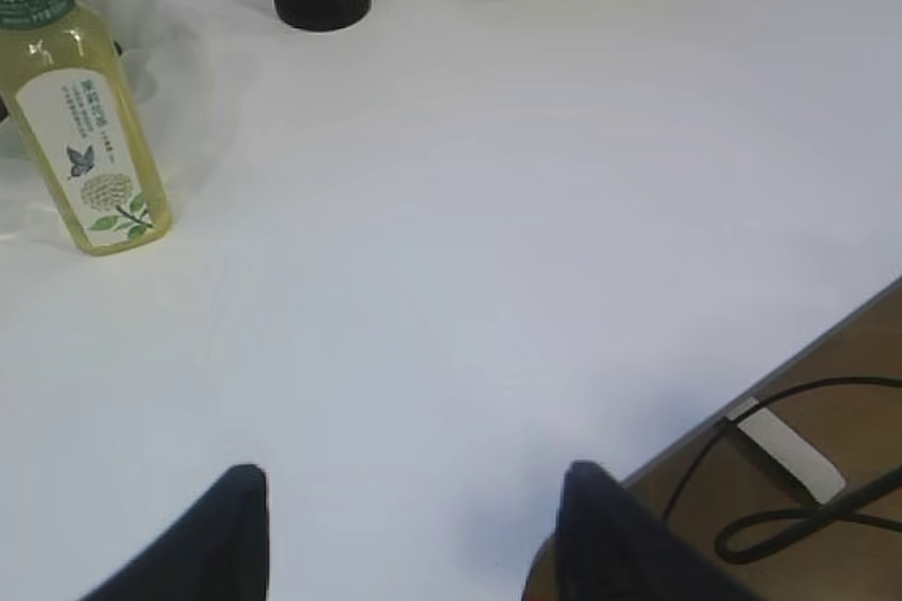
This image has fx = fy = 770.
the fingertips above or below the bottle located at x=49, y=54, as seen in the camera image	Below.
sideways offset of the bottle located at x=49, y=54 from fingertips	Left by 6.8 in.
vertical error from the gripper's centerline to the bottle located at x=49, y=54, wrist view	Up by 2.1 in.
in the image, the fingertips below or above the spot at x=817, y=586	Above.
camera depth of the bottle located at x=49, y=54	14.9 in.
